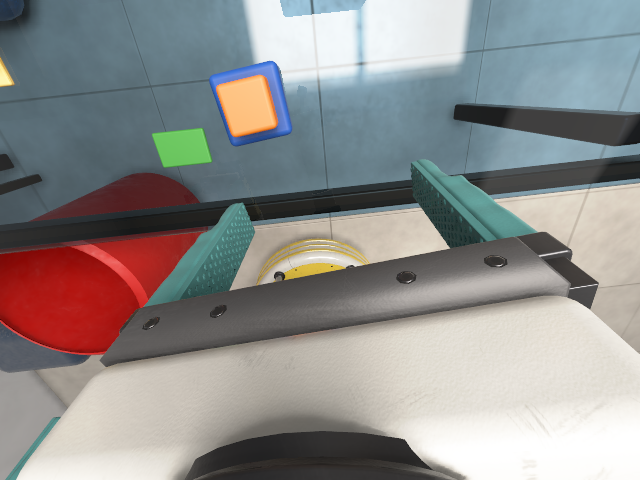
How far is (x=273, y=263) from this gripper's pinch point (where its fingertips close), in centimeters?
102.7

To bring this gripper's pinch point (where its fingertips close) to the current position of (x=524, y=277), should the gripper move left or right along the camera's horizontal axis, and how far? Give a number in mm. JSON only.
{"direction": "right", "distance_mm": 39}

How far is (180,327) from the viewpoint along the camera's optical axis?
0.073m

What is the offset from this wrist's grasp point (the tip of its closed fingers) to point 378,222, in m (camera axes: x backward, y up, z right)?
(-1.107, 0.055, 0.269)

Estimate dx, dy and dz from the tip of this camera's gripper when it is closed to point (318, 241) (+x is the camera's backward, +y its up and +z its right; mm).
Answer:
(-1039, -33, -11)

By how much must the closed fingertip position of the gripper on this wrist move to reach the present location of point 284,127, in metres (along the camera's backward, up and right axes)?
(-0.193, 0.127, -0.053)

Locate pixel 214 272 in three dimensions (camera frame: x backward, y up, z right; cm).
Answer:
(-13.3, -1.6, -5.1)

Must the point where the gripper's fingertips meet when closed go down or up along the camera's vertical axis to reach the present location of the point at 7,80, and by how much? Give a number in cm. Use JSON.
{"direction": "up", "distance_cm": 18.0}

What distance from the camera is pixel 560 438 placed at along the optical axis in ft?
0.118

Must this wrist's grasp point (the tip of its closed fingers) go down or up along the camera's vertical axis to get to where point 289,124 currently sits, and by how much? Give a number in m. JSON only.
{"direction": "up", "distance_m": 0.131}

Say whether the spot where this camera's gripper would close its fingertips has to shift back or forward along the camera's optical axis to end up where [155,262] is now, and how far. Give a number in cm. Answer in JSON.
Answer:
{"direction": "forward", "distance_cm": 61.9}

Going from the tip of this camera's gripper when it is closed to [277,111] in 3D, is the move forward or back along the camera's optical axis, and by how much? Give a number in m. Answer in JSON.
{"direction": "forward", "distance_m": 0.184}

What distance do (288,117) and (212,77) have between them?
0.104 m

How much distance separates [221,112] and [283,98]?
84 millimetres

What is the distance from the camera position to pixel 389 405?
0.142ft

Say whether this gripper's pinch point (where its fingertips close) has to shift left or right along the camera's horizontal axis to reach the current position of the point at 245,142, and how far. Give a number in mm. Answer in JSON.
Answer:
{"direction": "left", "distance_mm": 109}

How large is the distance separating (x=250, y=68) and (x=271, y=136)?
0.083 m

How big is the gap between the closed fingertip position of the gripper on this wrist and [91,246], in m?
0.735

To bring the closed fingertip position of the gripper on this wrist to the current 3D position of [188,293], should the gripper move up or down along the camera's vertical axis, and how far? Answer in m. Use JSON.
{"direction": "down", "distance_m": 0.048}

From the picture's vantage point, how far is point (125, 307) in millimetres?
1006
